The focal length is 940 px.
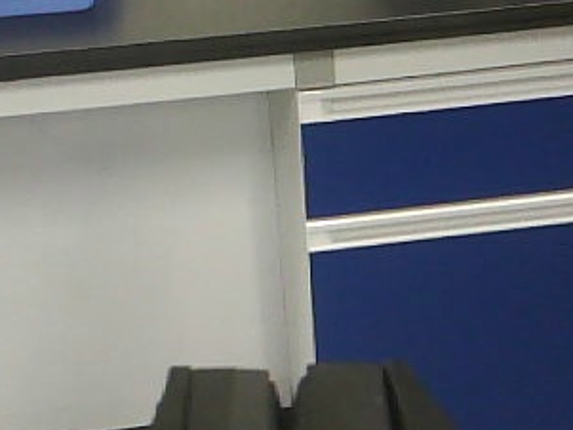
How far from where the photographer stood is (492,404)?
1.114 metres

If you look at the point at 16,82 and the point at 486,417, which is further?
the point at 486,417

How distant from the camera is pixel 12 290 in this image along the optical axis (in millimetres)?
1384

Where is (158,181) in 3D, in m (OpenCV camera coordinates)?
(-0.182, -0.048, 1.333)

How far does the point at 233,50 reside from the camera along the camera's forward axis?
87.3cm

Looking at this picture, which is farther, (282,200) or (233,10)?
(282,200)

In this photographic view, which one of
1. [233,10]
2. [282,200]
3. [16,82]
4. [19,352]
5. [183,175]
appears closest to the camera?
[16,82]

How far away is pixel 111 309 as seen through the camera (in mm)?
1417

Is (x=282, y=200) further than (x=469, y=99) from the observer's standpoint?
Yes

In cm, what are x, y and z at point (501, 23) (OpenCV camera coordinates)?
(20.4, -18.2, 88.9)

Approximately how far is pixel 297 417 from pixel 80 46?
2.638 feet

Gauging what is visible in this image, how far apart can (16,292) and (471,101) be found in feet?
2.515

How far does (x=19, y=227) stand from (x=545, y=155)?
0.746 meters

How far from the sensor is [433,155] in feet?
3.163

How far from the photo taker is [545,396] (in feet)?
3.666

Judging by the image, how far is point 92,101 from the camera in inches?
35.15

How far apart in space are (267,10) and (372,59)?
119mm

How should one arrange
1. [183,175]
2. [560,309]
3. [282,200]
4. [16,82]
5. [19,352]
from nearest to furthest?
1. [16,82]
2. [560,309]
3. [282,200]
4. [183,175]
5. [19,352]

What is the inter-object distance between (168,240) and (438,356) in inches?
18.72

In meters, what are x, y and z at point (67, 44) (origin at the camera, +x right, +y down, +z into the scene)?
(-0.205, -0.160, 0.874)

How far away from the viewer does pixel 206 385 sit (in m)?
0.109

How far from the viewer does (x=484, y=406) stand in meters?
1.114

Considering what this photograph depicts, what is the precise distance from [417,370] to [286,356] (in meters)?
0.438
